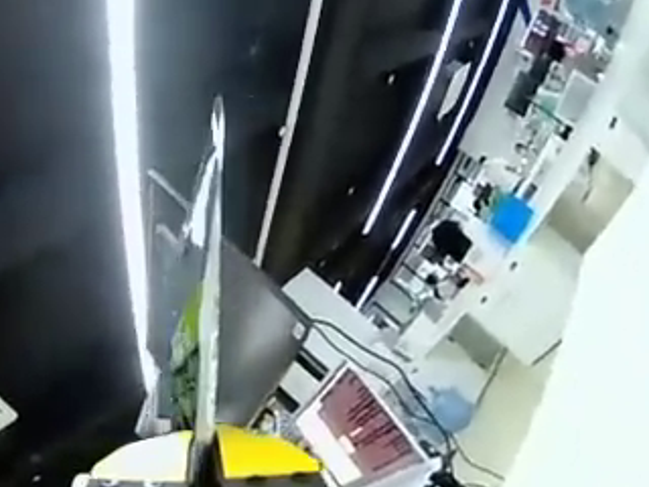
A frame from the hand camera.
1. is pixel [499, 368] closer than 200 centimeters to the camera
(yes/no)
no
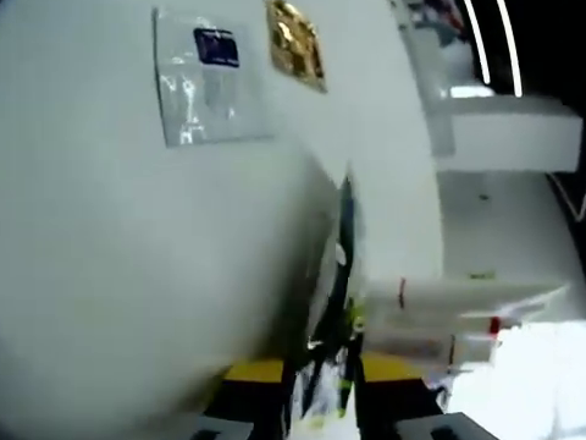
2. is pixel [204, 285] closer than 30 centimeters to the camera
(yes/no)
yes
